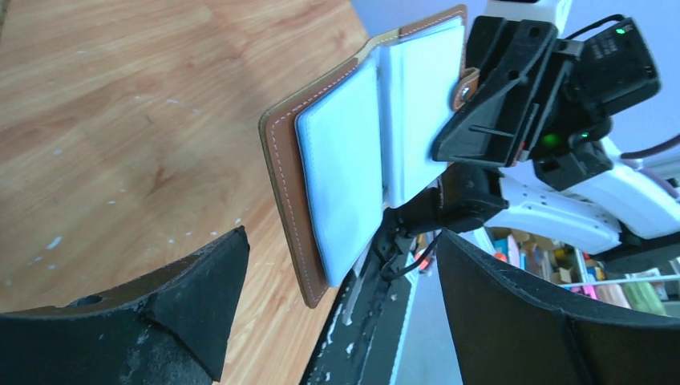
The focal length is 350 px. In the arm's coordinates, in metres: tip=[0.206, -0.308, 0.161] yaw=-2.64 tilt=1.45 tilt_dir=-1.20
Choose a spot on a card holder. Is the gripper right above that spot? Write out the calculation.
Card holder: at (317, 110)
Spot straight below the gripper: (328, 241)
Gap right in the picture ~ -0.040 m
Gap up in the picture ~ 0.030 m
Picture right, in the arm's axes = (cos(yaw), sin(yaw)) = (cos(-2.64), sin(-2.64)) = (-0.877, -0.481)
Picture up, in the arm's axes = (-sin(yaw), cos(yaw)) = (0.481, -0.877)
Move = gap right * picture right + gap up * picture up = -0.040 * (-0.877, -0.481) + 0.030 * (0.481, -0.877) = (0.050, -0.007) m
New position = tip + move = (0.206, -0.308) + (0.050, -0.007) = (0.256, -0.315) m
Distance to move = sqrt(0.050**2 + (-0.007)**2) = 0.050 m
Lined up (within 0.02 m)? 0.050 >= 0.02, so no
